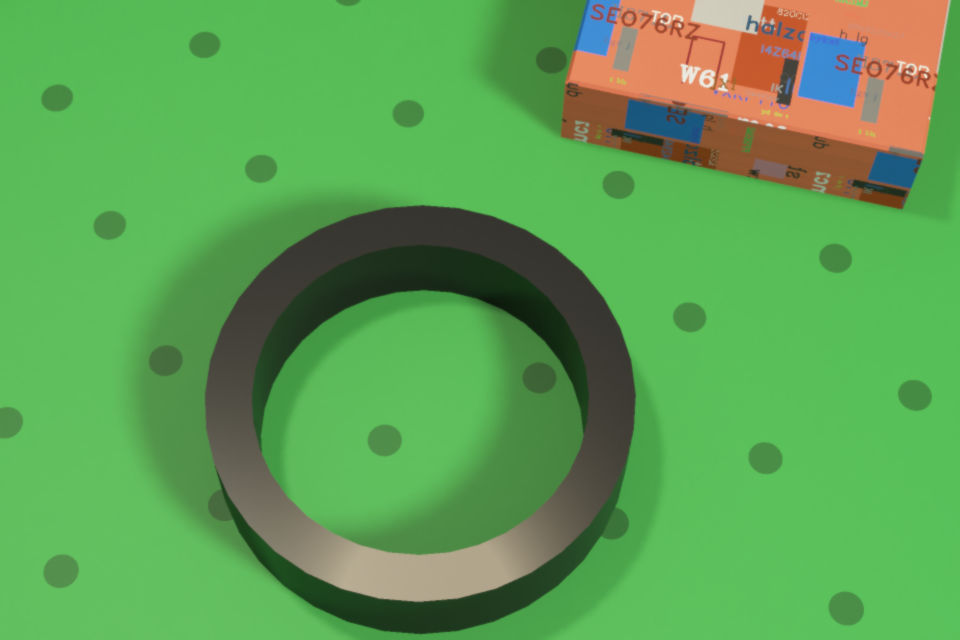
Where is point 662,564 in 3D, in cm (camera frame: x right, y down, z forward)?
(4.2, 5.6, 47.3)

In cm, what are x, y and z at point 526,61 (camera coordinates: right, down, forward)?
(1.2, -6.7, 53.1)

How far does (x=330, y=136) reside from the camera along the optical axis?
521 millimetres

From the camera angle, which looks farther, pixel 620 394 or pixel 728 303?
pixel 728 303

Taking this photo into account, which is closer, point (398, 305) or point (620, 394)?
point (620, 394)

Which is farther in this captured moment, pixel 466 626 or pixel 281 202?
pixel 281 202

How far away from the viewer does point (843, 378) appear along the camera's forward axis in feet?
1.620

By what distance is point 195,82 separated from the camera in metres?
0.528

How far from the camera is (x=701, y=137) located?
505mm

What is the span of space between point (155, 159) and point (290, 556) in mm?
122

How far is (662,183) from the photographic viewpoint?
0.516 meters

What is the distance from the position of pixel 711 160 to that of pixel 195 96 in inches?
5.19

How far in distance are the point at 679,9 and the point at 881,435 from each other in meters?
0.115

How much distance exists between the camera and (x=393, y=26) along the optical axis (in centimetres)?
53.6

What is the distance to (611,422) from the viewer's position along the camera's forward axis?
0.462 meters

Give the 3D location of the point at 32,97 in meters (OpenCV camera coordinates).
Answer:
(-0.114, -0.057, 0.526)

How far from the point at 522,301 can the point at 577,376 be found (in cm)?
2.3

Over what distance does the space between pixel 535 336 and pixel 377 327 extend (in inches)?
1.51

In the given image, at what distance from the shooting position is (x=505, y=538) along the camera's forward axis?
450mm

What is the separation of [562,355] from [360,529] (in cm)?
6.3

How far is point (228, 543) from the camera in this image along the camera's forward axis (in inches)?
18.68
